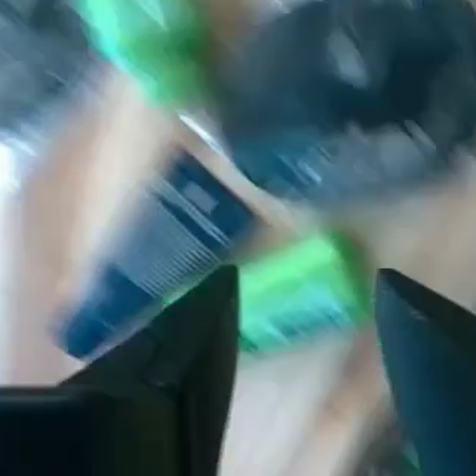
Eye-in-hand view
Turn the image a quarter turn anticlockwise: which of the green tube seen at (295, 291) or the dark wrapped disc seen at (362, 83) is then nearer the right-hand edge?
the green tube

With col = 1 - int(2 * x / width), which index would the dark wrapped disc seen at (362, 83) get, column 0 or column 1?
column 0

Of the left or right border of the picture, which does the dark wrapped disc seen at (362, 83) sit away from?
left

